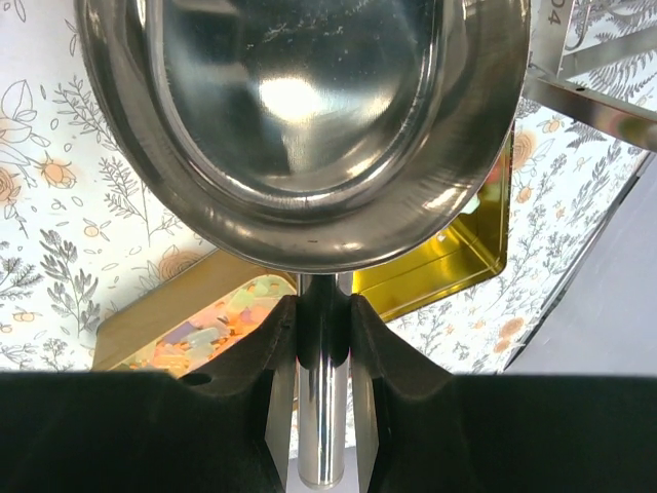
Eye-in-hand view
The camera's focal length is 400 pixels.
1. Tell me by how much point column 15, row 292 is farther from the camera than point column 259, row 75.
about 20.4 centimeters
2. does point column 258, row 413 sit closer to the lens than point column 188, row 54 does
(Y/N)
Y
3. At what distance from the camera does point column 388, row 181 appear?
about 11.5 centimeters
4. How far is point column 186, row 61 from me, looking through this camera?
about 9.6 centimeters
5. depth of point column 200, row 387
about 6.7 centimeters
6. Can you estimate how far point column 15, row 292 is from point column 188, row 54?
about 30.3 centimeters
